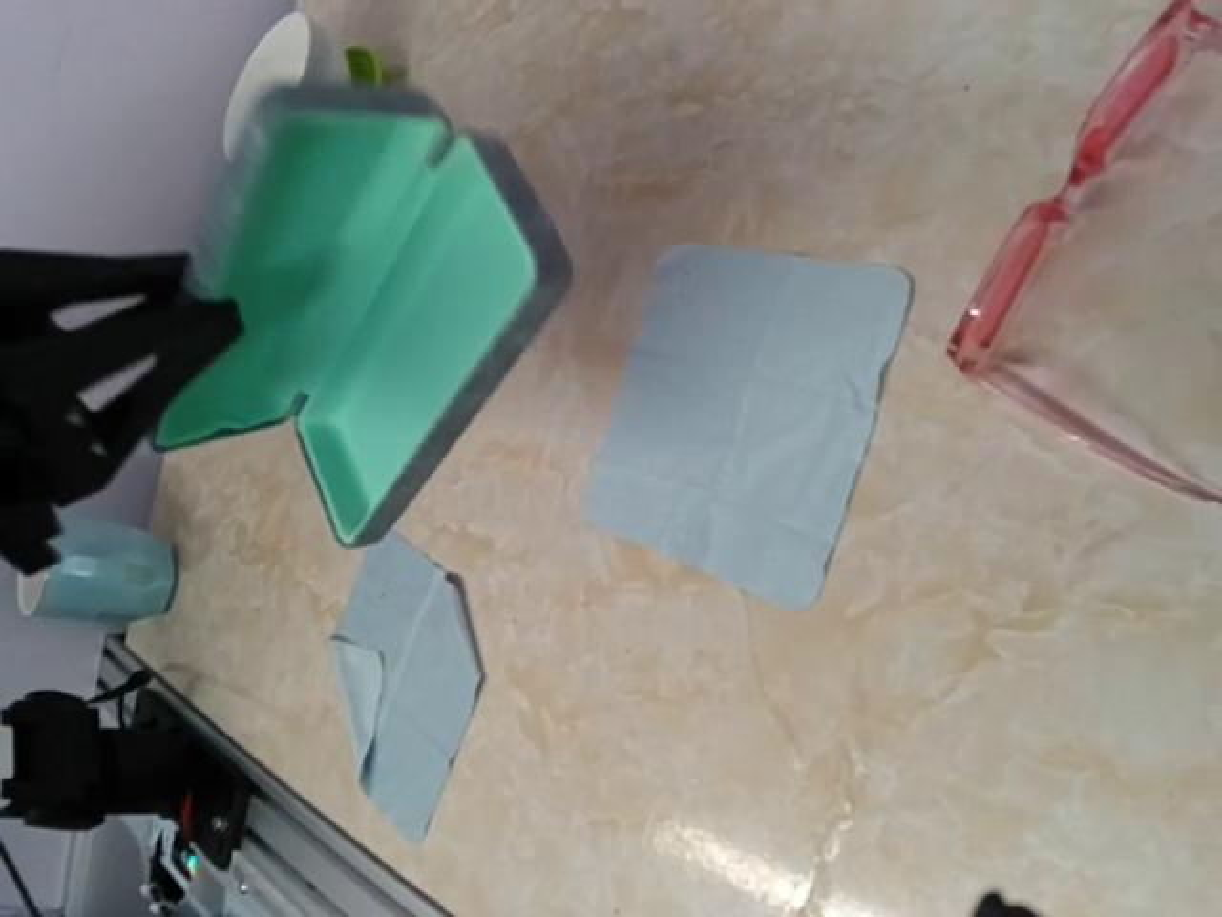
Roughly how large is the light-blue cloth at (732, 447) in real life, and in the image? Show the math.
Physical size ≈ 13.7 cm
Endpoints: (694, 565), (795, 257)
Apparent size = √((795 − 694)² + (565 − 257)²) = 324 px
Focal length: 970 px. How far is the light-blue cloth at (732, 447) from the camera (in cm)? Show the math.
Depth = focal length × physical size ÷ apparent size = 970 × 13.7 ÷ 324 = 41.0 cm
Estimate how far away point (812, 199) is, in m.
0.403
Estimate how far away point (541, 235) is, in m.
0.288
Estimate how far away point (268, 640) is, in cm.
63.2
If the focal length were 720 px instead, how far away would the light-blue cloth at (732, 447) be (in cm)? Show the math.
Depth = focal length × physical size ÷ apparent size = 720 × 13.7 ÷ 324 = 30.4 cm
